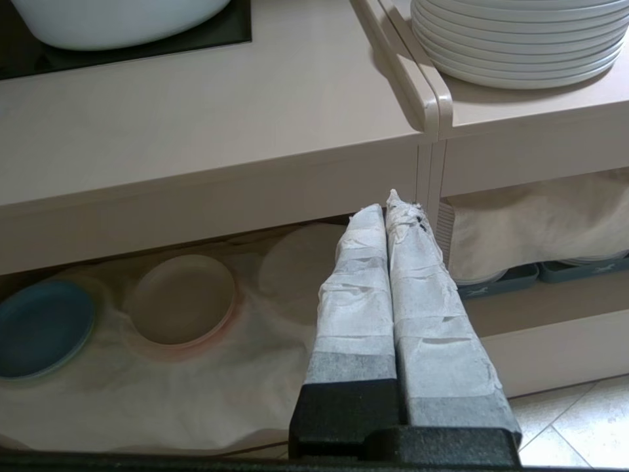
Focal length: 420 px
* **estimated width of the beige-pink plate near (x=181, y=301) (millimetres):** 193
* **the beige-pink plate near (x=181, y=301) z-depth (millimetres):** 800
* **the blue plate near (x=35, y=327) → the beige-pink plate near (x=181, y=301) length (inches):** 10.8
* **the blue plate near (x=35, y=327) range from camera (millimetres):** 781
